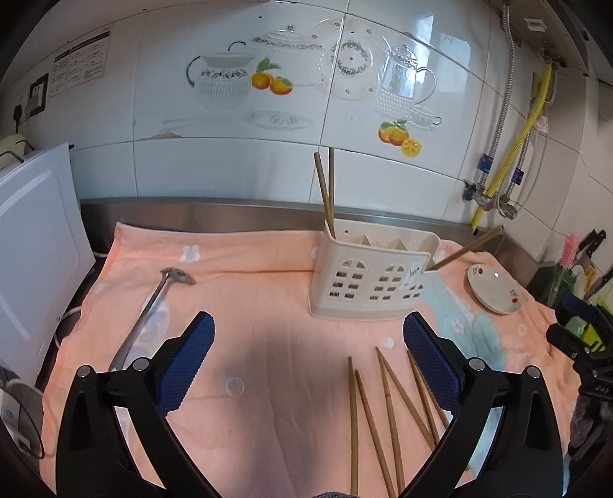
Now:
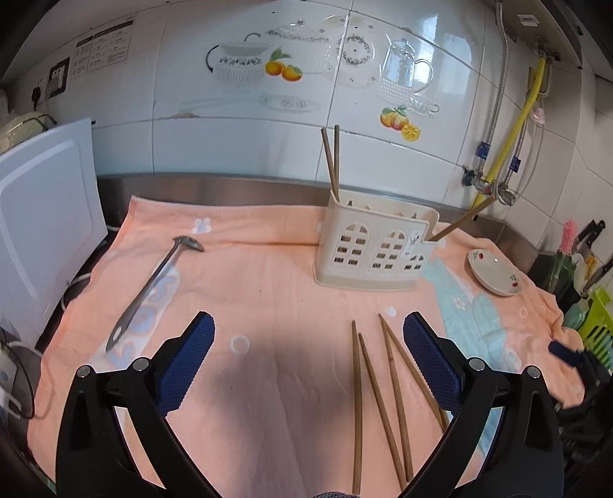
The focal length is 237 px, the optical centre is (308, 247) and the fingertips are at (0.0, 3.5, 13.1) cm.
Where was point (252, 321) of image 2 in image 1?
[246, 358]
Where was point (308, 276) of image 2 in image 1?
[303, 308]
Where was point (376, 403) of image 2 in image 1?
[372, 441]
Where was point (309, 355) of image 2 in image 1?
[304, 393]
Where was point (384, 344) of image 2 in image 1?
[381, 380]
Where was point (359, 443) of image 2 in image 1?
[355, 480]
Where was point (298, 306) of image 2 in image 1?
[292, 340]
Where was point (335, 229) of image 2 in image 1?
[331, 265]
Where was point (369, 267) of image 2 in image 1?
[366, 299]
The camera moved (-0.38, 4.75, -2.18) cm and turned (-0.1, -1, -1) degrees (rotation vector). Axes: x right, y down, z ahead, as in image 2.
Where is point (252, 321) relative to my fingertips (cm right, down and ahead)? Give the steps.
In image 1: (246, 358)
Lens distortion: too large to triangulate
Depth by eye ≈ 29.1 cm
Right of the camera ≈ -7.4 cm
Down from the camera ≈ 9.7 cm
From the fingertips = (right, down, depth) − fingertips = (-7.4, 9.7, 29.1) − (0.0, 3.5, 13.1) = (-7.4, 6.2, 16.0) cm
Between the fingers? no
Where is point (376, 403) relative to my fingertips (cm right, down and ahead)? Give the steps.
In image 1: (372, 441)
Lens distortion: too large to triangulate
Depth by eye ≈ 22.1 cm
Right of the camera ≈ 7.7 cm
Down from the camera ≈ 17.9 cm
From the fingertips = (right, down, depth) − fingertips = (7.7, 17.9, 22.1) − (0.0, 3.5, 13.1) = (7.7, 14.4, 9.0) cm
Between the fingers? no
